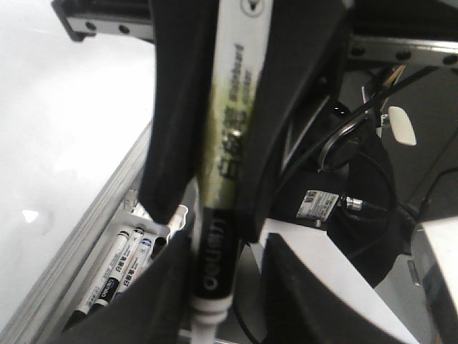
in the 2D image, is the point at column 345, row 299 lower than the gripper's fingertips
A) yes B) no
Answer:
A) yes
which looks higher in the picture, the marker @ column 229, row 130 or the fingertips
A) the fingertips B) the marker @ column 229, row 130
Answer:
B) the marker @ column 229, row 130
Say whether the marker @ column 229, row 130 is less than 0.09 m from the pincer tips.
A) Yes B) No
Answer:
A) Yes
